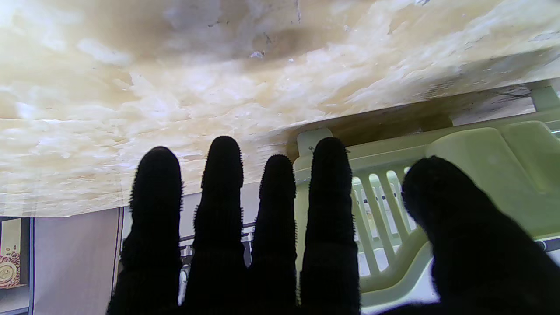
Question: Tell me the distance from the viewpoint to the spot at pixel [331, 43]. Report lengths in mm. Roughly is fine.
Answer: 156 millimeters

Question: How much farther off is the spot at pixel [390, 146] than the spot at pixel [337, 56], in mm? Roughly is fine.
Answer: 98 millimeters

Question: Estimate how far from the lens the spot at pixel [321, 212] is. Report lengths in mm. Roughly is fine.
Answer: 96 millimeters

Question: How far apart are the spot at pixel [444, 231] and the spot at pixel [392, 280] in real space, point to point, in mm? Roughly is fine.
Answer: 209 millimeters

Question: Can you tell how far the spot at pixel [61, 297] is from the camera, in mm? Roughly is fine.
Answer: 549 millimeters

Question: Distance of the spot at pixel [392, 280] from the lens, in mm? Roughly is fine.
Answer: 229 millimeters

